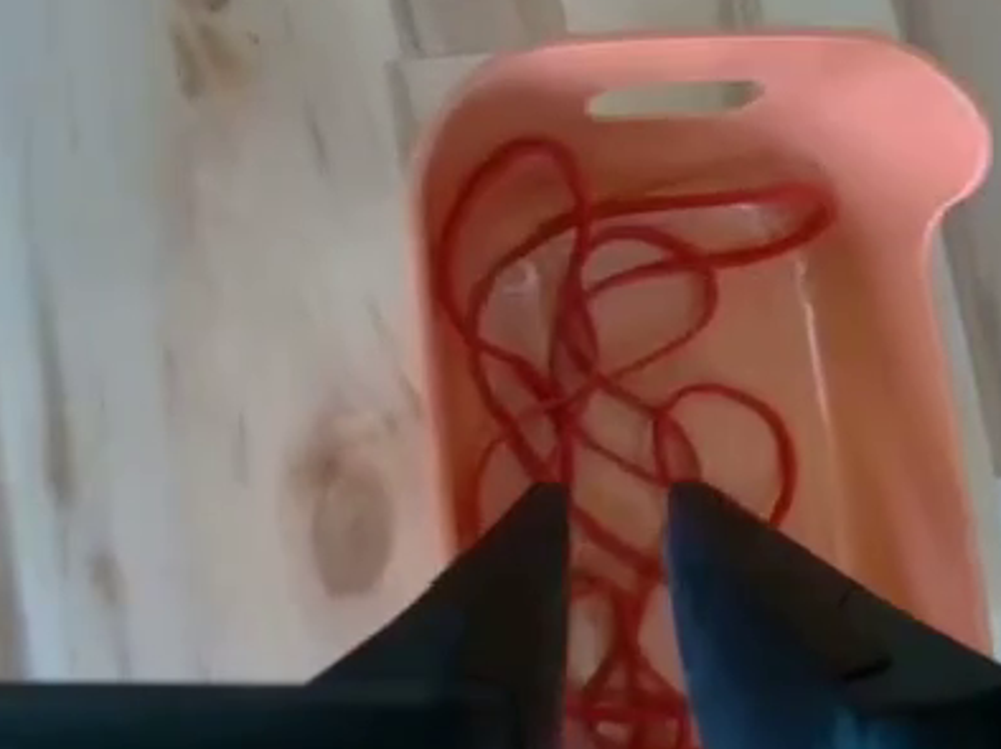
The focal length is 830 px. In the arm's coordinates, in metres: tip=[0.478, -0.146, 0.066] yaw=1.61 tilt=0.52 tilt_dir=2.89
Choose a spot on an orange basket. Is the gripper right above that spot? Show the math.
Orange basket: at (809, 178)
Going straight down, the gripper lands at: (545, 512)
Offset right in the picture ≈ 0.054 m
Offset up in the picture ≈ 0.070 m
Picture right, in the arm's axes = (cos(yaw), sin(yaw)) = (cos(1.61), sin(1.61)) = (-0.039, 0.999)
Picture up, in the arm's axes = (-sin(yaw), cos(yaw)) = (-0.999, -0.039)
Move = offset right × picture right + offset up × picture up = 0.054 × (-0.039, 0.999) + 0.070 × (-0.999, -0.039) = (-0.072, 0.051) m
Target = tip + move = (0.478, -0.146) + (-0.072, 0.051) = (0.406, -0.095) m
Length of the move = √((-0.072)² + 0.051²) = 0.088 m
Lined up (within 0.02 m)? 0.088 ≥ 0.02, so no
